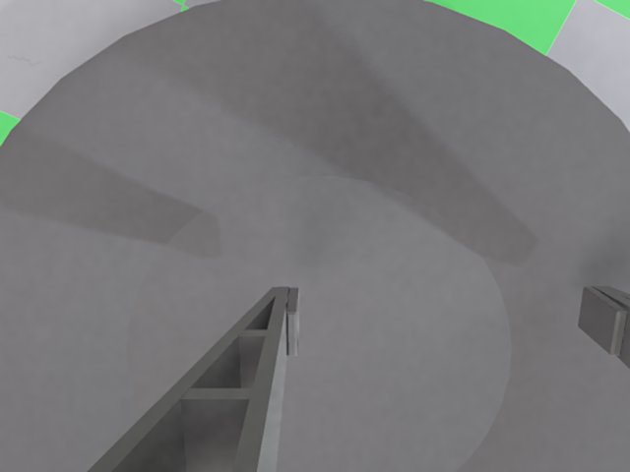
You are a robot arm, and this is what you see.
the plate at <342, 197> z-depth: 12.7 centimeters
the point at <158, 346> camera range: 13.8 centimeters
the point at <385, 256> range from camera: 13.1 centimeters
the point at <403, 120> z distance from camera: 11.6 centimeters
